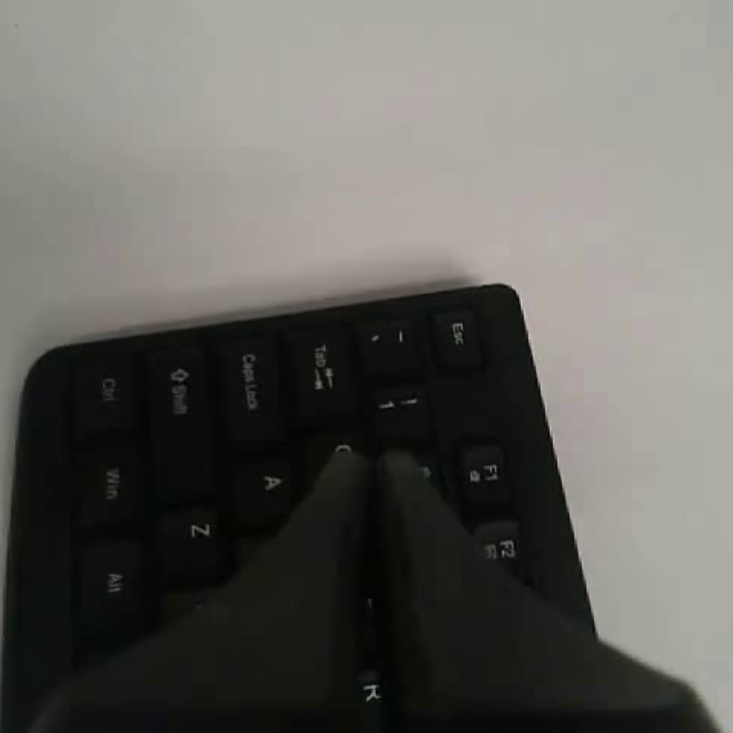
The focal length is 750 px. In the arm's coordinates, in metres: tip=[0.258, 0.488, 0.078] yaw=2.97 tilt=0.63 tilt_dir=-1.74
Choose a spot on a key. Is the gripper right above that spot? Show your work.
Key: pixel (249, 362)
Spot straight below the gripper: (359, 548)
Error right in the picture ≈ -0.031 m
Error up in the picture ≈ 0.047 m
Picture right, in the arm's axes = (cos(yaw), sin(yaw)) = (cos(2.97), sin(2.97)) = (-0.985, 0.171)
Picture up, in the arm's axes = (-sin(yaw), cos(yaw)) = (-0.171, -0.985)
Move = error right * picture right + error up * picture up = -0.031 * (-0.985, 0.171) + 0.047 * (-0.171, -0.985) = (0.022, -0.052) m
Target = tip + move = (0.258, 0.488) + (0.022, -0.052) = (0.280, 0.436) m
Length of the move = sqrt(0.022^2 + (-0.052)^2) = 0.056 m
Lined up (within 0.02 m)? 0.056 >= 0.02, so no
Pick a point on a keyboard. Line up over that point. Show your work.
Keyboard: pixel (171, 446)
Spot straight below the gripper: (359, 548)
Error right in the picture ≈ -0.049 m
Error up in the picture ≈ 0.025 m
Picture right, in the arm's axes = (cos(yaw), sin(yaw)) = (cos(2.97), sin(2.97)) = (-0.985, 0.171)
Picture up, in the arm's axes = (-sin(yaw), cos(yaw)) = (-0.171, -0.985)
Move = error right * picture right + error up * picture up = -0.049 * (-0.985, 0.171) + 0.025 * (-0.171, -0.985) = (0.044, -0.033) m
Target = tip + move = (0.258, 0.488) + (0.044, -0.033) = (0.302, 0.455) m
Length of the move = sqrt(0.044^2 + (-0.033)^2) = 0.055 m
Lined up already (within 0.02 m)? 0.055 >= 0.02, so no
